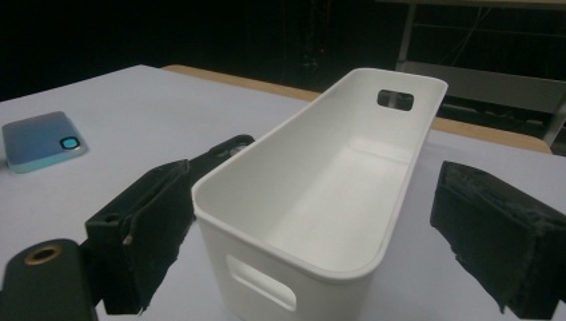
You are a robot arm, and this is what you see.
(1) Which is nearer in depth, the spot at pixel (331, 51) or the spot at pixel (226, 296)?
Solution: spot at pixel (226, 296)
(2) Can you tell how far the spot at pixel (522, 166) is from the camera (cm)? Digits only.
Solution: 34.1
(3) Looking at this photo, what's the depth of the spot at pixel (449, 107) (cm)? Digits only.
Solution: 193.8
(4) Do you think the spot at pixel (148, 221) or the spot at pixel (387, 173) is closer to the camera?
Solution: spot at pixel (148, 221)
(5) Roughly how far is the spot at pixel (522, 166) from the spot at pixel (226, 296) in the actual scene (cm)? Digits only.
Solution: 36.6
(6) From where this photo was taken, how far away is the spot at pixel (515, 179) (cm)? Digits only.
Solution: 31.9
